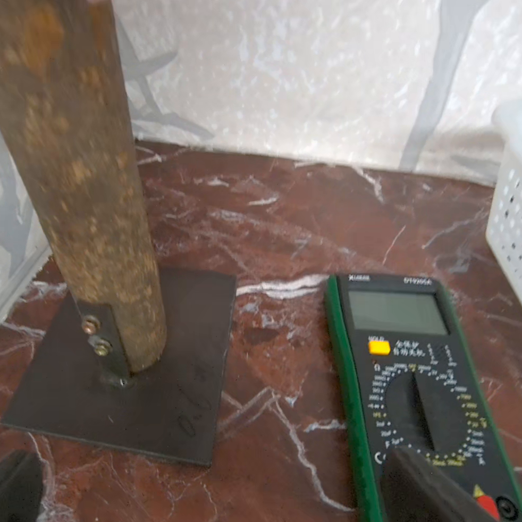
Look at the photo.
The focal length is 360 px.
**Question:** lateral/vertical alignment correction for the rusty post at pixel (x=65, y=168)
(1) 5 cm right, then 6 cm down
(2) 5 cm right, then 6 cm up
(3) 5 cm left, then 6 cm down
(4) 5 cm left, then 6 cm up
**Answer:** (4)

**Question:** how far is the green multimeter at pixel (x=414, y=389) away from the gripper tips
(1) 10 cm
(2) 18 cm
**Answer:** (2)

**Question:** What is the projected distance from the fingertips to the rusty post at pixel (x=65, y=168) along the approach direction?
(1) 4 cm
(2) 13 cm
(3) 7 cm
**Answer:** (3)

